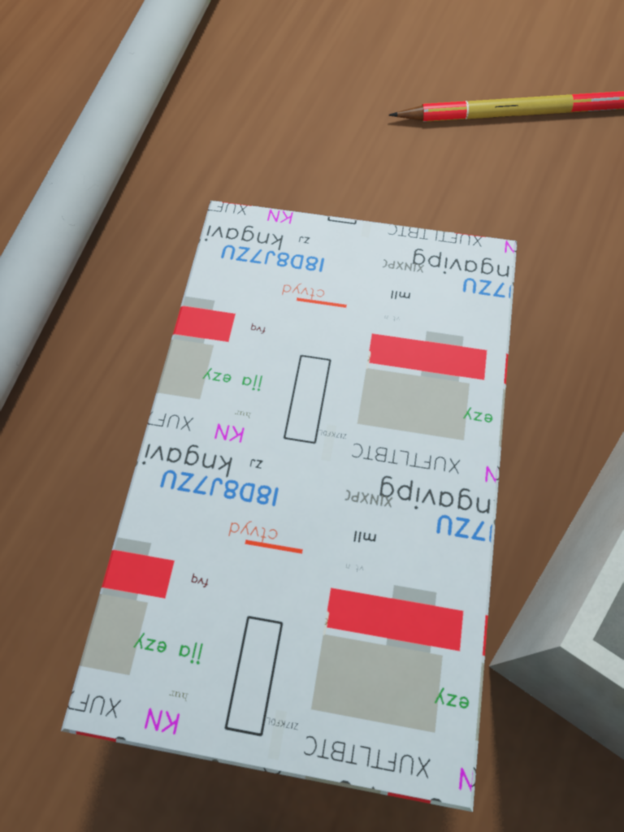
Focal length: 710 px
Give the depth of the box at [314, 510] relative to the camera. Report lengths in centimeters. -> 18.6 centimeters
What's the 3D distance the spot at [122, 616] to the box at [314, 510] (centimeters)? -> 5.4 centimeters
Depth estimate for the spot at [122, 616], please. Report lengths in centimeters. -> 17.7 centimeters
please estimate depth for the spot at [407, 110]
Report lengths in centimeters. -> 31.5 centimeters
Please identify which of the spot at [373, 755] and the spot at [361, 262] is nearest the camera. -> The spot at [373, 755]
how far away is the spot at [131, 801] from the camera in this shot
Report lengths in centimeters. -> 21.7 centimeters
